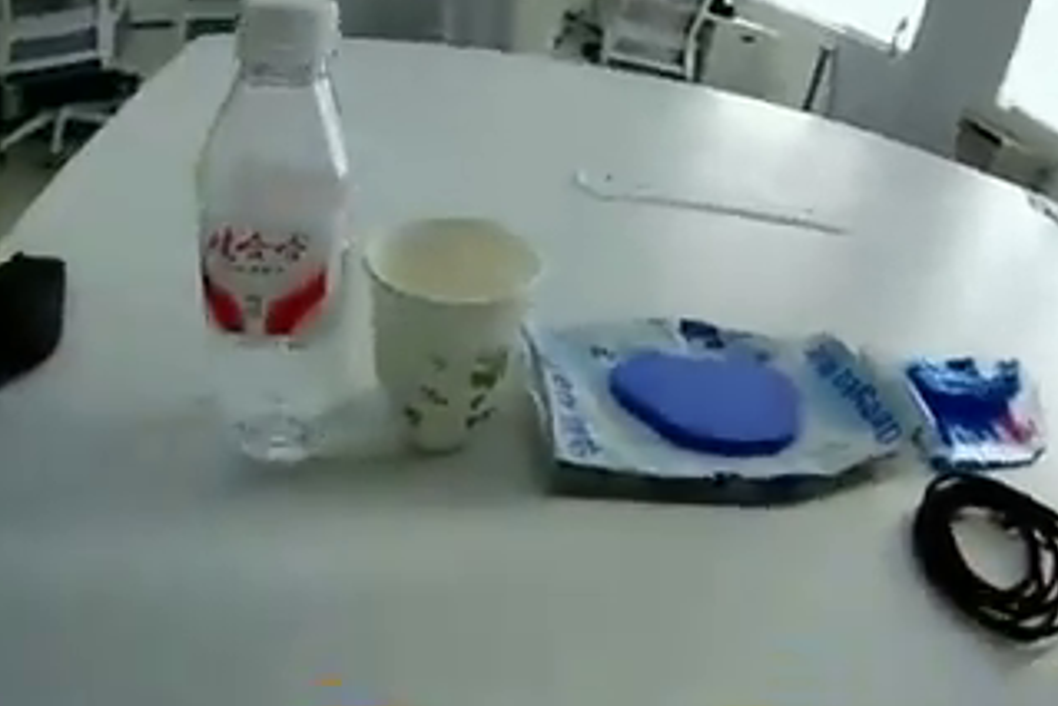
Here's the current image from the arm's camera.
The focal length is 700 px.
To fit around the paper cup, the fingers should spread 2 in.
The small blue packet lies at roughly 16 in from the camera.
At its longest, the paper cup measures roughly 4 in.
Out of the round white table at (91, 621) and the blue disc, closest to the camera is the round white table.
The paper cup at (449, 326) lies at a distance from the blue disc at (704, 406) of about 6 in.
